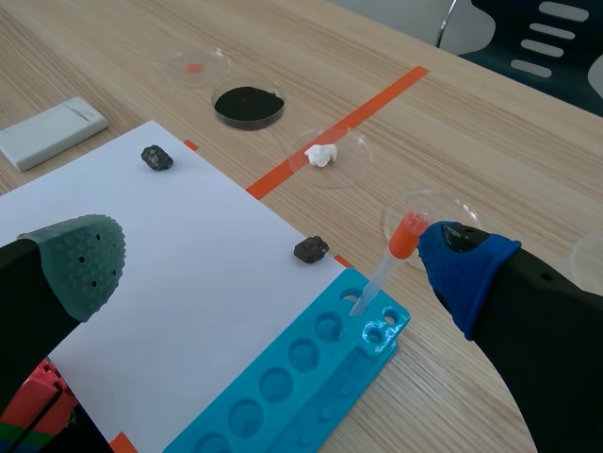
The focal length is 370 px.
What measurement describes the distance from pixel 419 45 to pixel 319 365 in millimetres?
512

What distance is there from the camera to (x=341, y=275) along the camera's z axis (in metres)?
0.236

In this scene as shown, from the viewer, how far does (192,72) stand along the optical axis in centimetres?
48.9

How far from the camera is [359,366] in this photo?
0.739ft

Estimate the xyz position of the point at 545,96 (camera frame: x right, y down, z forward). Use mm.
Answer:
(315, -169, 481)

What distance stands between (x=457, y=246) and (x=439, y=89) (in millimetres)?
449

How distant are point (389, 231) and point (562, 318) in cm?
28.2

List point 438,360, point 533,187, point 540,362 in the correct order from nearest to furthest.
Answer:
point 540,362 < point 438,360 < point 533,187

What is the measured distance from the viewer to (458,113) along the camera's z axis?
45.5cm

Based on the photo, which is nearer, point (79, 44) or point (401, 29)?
point (79, 44)

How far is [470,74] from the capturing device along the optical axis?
50.7 cm

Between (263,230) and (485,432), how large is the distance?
0.232 metres

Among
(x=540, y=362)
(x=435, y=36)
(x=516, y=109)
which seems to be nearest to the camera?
(x=540, y=362)

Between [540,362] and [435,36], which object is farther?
[435,36]

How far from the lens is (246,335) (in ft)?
0.934

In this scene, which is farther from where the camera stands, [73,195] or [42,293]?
[73,195]

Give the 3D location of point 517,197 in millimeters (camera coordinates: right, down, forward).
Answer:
(217, -28, 377)

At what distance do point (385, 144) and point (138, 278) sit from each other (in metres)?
0.289

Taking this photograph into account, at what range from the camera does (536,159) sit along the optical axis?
411 millimetres

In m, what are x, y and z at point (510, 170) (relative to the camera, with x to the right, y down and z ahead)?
(0.222, -0.059, 0.400)

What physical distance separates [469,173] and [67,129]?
1.434ft

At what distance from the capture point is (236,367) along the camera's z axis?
0.271m

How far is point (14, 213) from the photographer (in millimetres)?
344
